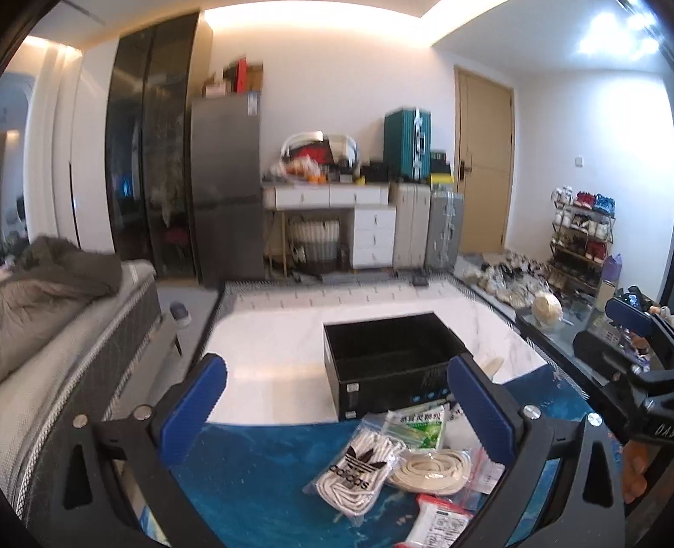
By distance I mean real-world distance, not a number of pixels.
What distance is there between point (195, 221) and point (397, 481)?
1809mm

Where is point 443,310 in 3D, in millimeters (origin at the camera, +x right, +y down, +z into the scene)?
(213, 73, 497)

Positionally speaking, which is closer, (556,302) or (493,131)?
(556,302)

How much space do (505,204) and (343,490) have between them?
334.0cm

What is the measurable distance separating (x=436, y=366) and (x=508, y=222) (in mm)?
3269

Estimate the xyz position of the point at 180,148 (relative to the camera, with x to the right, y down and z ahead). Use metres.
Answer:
(-1.095, -0.887, 1.470)

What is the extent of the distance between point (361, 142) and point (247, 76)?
1155mm

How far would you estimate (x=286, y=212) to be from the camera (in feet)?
6.484

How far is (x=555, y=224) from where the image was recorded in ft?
6.118

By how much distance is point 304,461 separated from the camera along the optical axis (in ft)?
0.694

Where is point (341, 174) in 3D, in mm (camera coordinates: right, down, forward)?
(35, -739, 1866)

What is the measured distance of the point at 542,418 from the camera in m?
0.052

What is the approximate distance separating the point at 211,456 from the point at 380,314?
0.369 m

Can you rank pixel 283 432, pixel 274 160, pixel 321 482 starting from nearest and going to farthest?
pixel 321 482, pixel 283 432, pixel 274 160

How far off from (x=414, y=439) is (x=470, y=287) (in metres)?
1.964

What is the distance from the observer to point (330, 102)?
1900 mm

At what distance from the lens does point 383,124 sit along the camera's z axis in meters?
2.057

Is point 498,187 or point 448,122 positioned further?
point 498,187

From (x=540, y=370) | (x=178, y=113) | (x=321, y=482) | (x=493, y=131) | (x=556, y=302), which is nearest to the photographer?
(x=321, y=482)

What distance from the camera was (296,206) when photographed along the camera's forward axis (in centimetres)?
178.3

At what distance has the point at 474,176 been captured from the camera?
2.421 m

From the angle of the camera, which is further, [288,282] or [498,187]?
[498,187]

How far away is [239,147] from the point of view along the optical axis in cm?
149.0
